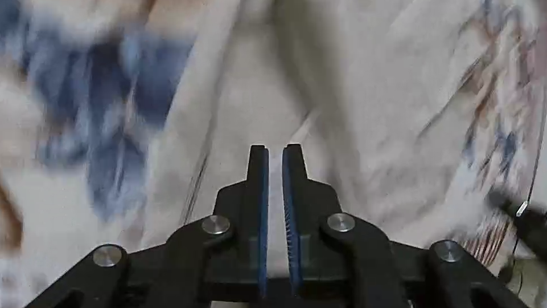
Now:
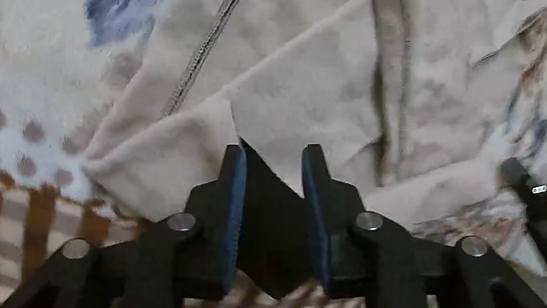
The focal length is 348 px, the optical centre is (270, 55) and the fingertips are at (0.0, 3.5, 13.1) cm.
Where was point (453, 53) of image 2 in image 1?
[398, 136]
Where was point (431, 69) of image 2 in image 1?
[379, 157]
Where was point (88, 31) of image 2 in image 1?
[96, 215]
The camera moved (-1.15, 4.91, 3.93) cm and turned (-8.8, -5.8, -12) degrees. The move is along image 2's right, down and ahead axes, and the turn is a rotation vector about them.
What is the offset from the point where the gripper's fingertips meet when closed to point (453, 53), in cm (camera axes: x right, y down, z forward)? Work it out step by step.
Same point in image 1: (398, 136)
Lens distortion: too large to triangulate
Depth: about 22.9 cm
Right of the camera: about 13.4 cm
Down from the camera: about -0.1 cm
Offset = (right, down, depth) - fingertips = (13.4, -0.1, 22.9) - (0.0, 3.5, 13.1) = (13.4, -3.6, 9.8) cm
Would closing now pinch that exact spot? no
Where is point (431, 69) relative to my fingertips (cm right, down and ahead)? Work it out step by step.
Same point in image 1: (379, 157)
Lens distortion: too large to triangulate
Depth: about 21.9 cm
Right of the camera: about 11.0 cm
Down from the camera: about 0.9 cm
Offset = (right, down, depth) - fingertips = (11.0, 0.9, 21.9) - (0.0, 3.5, 13.1) = (11.0, -2.6, 8.8) cm
Would closing now pinch that exact spot? no
